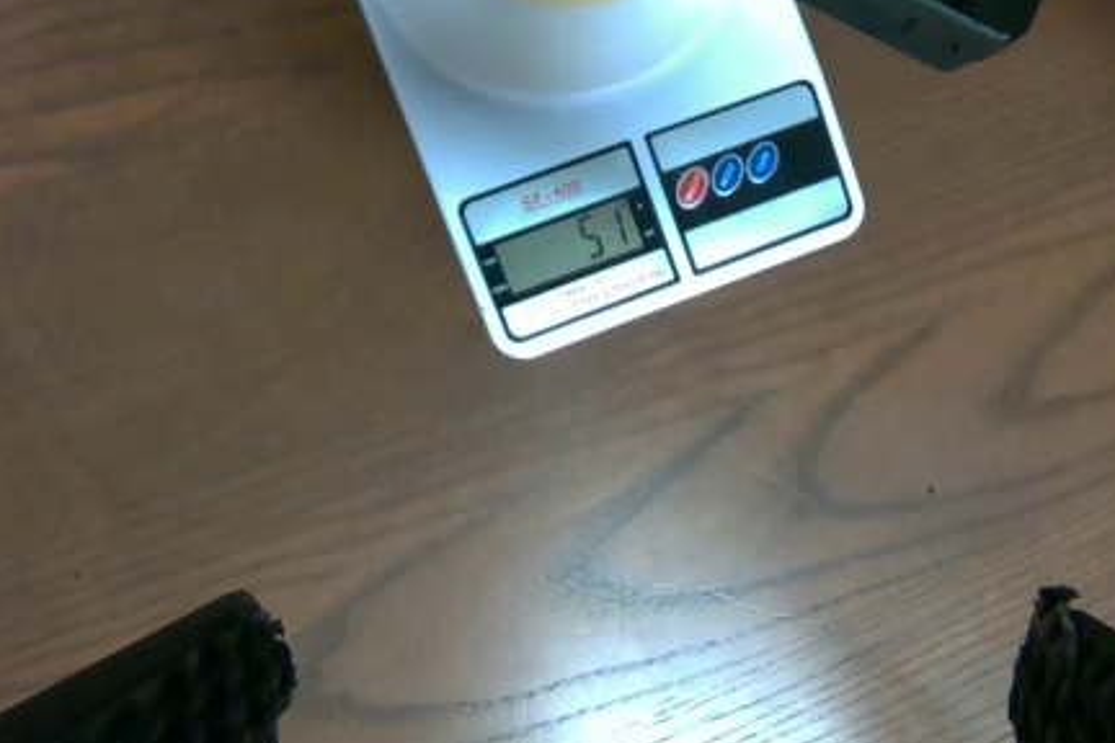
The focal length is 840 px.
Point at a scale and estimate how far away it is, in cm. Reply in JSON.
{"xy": [620, 114], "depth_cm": 30.8}
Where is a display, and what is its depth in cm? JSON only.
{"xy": [582, 243], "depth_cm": 31.1}
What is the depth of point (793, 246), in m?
0.321
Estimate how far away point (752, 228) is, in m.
0.318
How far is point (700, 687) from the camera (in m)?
0.329
